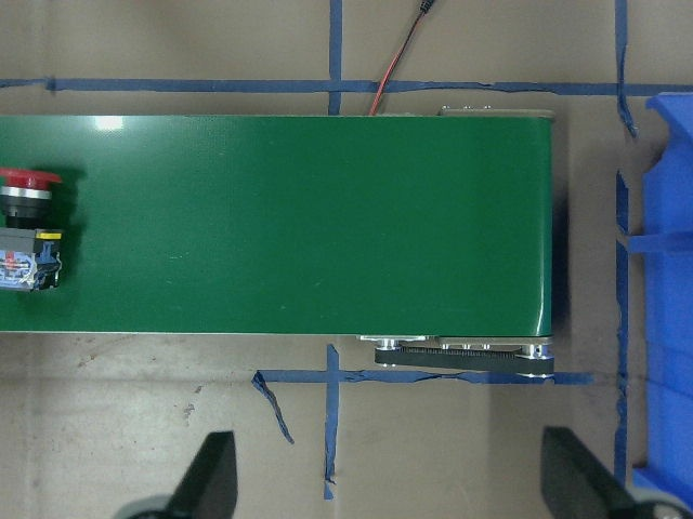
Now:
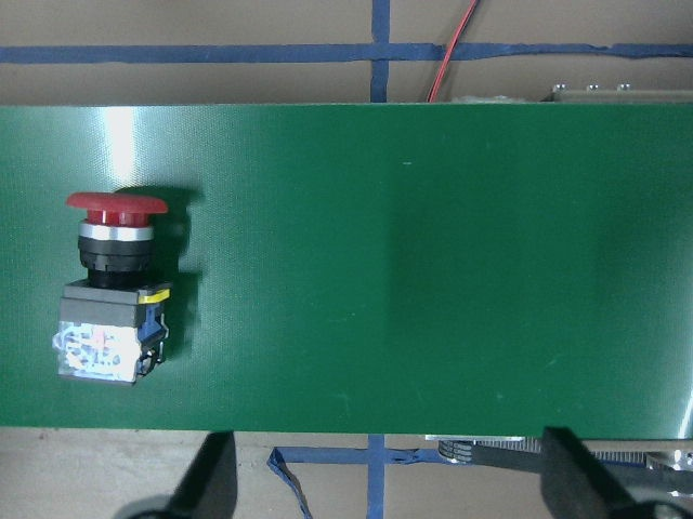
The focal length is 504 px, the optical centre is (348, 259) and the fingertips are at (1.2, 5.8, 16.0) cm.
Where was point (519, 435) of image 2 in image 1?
[423, 334]
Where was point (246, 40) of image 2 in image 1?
[241, 76]
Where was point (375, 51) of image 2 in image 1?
[331, 85]
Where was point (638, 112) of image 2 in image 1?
[493, 123]
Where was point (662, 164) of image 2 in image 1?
[510, 156]
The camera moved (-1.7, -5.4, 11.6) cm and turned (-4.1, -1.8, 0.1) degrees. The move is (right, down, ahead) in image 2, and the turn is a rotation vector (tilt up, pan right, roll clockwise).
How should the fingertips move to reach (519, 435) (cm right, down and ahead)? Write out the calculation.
Match in image 1: (423, 334)
Lens distortion: small
Corrected for the turn = (423, 334) rotated by (4.1, 1.8, -0.1) degrees = (439, 298)
Parallax in y = 298 - 435 = -137 px
Pixels from centre = 298 - 259 = 39 px
Depth = (focal length × move down - pixels from centre × move ahead) / parallax = (504 × (-5.4) - 39 × 11.6) / (-137) = (-2721.6 - 452.4) / (-137) = -3174 / (-137) = 23.2 cm
Right of the camera = (x - centre x) × depth / focal length = (519 - 348) × 23.2 / 504 = 7.9 cm
Down from the camera = (y - centre y) × depth / focal length = (435 - 259) × 23.2 / 504 = 8.1 cm
Offset = (right, down, depth) - fingertips = (7.9, 8.1, 23.2) - (1.2, 5.8, 16.0) = (6.7, 2.3, 7.2) cm
If I closed now, would that point be between the fingertips? no
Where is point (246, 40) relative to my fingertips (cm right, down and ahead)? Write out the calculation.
Match in image 1: (241, 76)
Lens distortion: small
Corrected for the turn = (241, 76) rotated by (4.1, 1.8, -0.1) degrees = (254, 36)
Parallax in x = 254 - 246 = 8 px, too small to triangulate
Estimated depth ≈ 29.2 cm
Right of the camera = (x - centre x) × depth / focal length = (246 - 348) × 29.2 / 504 = -5.9 cm
Down from the camera = (y - centre y) × depth / focal length = (40 - 259) × 29.2 / 504 = -12.7 cm
Offset = (right, down, depth) - fingertips = (-5.9, -12.7, 29.2) - (1.2, 5.8, 16.0) = (-7.1, -18.5, 13.2) cm
If I closed now, would that point be between the fingertips? no
